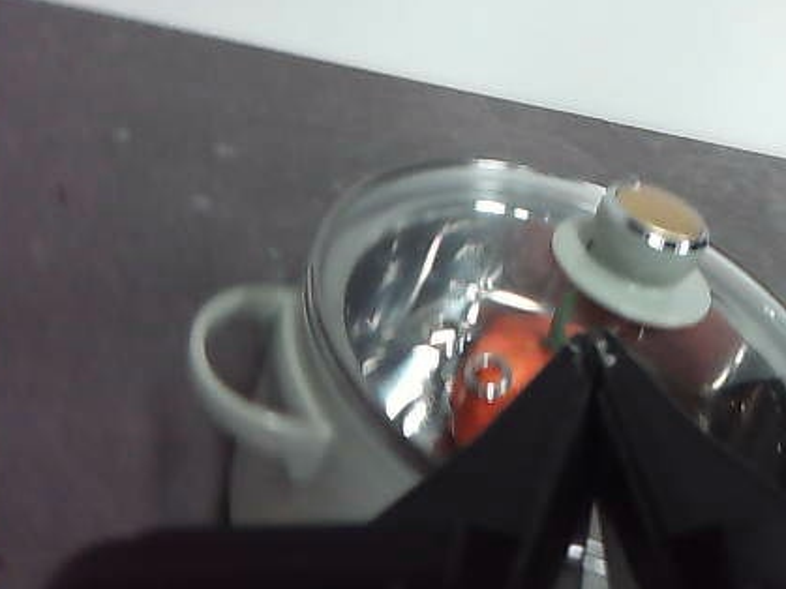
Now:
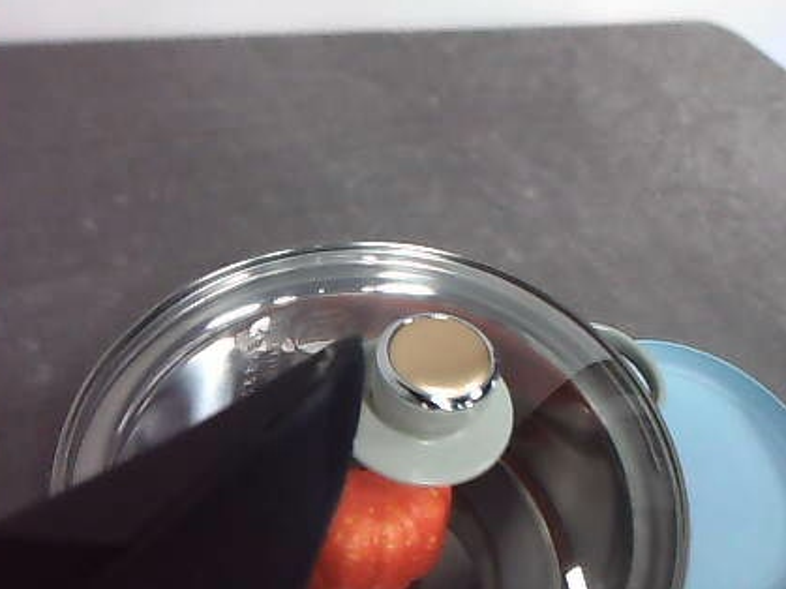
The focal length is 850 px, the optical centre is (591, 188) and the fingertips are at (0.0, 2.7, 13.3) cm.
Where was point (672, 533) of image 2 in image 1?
out of view
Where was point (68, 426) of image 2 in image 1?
[322, 231]
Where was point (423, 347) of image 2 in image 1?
[645, 202]
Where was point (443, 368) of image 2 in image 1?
[660, 217]
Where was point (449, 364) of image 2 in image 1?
[665, 216]
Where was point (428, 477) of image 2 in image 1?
[633, 311]
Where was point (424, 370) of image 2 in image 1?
[644, 213]
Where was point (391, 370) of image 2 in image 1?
[616, 207]
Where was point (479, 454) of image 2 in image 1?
[672, 312]
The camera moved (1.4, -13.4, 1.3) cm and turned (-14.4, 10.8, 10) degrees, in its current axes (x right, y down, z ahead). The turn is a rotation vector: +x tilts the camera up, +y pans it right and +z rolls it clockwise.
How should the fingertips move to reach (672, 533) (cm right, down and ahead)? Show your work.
Same point in image 1: out of view, so can't triangulate
Depth by eye ≈ 35.5 cm
Right of the camera = (x - centre x) * depth / focal length = (672 - 591) * 35.5 / 850 = 3.4 cm
Down from the camera = (y - centre y) * depth / focal length = (533 - 188) * 35.5 / 850 = 14.4 cm
Offset = (right, down, depth) - fingertips = (3.4, 14.4, 35.5) - (0.0, 2.7, 13.3) = (3.4, 11.7, 22.2) cm
Between the fingers? no
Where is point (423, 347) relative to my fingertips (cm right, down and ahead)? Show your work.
Same point in image 1: (645, 202)
Lens distortion: small
With the camera's turn undone = (645, 202) rotated by (14.4, -10.8, -10) degrees = (466, -11)
Shift in y = -11 - 347 = -358 px
Pixels from centre = -11 - 188 = -199 px
Depth = (focal length * move down - pixels from centre * move ahead) / shift = (850 * (-13.4) - (-199) * 1.3) / (-358) = (-11390 - (-258.7)) / (-358) = -11131.3 / (-358) = 31.1 cm
Right of the camera = (x - centre x) * depth / focal length = (423 - 591) * 31.1 / 850 = -6.1 cm
Down from the camera = (y - centre y) * depth / focal length = (347 - 188) * 31.1 / 850 = 5.8 cm
Offset = (right, down, depth) - fingertips = (-6.1, 5.8, 31.1) - (0.0, 2.7, 13.3) = (-6.1, 3.1, 17.8) cm
Between the fingers? no
